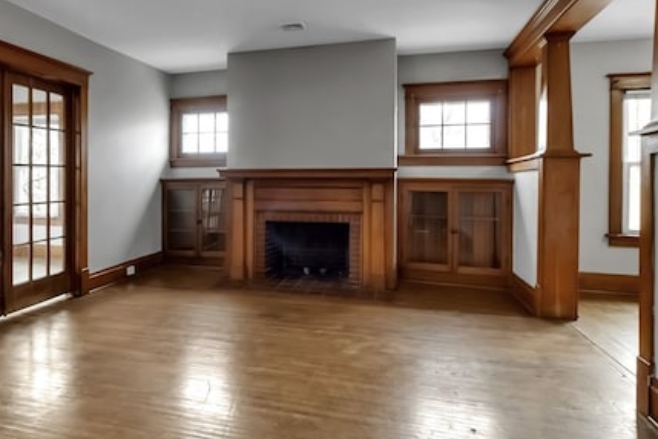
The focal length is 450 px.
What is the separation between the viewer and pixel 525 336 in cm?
374

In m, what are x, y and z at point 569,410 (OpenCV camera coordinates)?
(1.21, 0.98, 2.57)

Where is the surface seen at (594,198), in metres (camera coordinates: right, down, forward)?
(2.80, -0.24, 5.31)

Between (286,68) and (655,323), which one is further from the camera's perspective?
(286,68)

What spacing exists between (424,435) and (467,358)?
1.11 meters

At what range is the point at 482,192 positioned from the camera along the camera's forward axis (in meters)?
5.45

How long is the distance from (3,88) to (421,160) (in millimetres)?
4374

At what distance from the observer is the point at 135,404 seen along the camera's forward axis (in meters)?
2.29

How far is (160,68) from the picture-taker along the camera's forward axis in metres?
5.69

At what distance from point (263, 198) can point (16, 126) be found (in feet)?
8.69

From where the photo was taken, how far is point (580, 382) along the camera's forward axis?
116 inches

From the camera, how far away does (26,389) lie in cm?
237

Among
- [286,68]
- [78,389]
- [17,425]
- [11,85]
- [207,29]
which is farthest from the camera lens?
[286,68]

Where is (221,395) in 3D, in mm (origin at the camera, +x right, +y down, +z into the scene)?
(-599, 958, 2450)

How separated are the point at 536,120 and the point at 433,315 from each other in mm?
2553

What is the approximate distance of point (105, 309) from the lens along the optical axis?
3934mm

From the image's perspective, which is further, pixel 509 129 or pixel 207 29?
pixel 509 129

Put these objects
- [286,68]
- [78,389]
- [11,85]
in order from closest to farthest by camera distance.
[78,389] → [11,85] → [286,68]

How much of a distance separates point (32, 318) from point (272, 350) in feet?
7.16

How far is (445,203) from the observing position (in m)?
5.55

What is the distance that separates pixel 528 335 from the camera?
3.79m

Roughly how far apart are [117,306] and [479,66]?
4.69m

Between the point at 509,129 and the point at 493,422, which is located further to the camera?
the point at 509,129
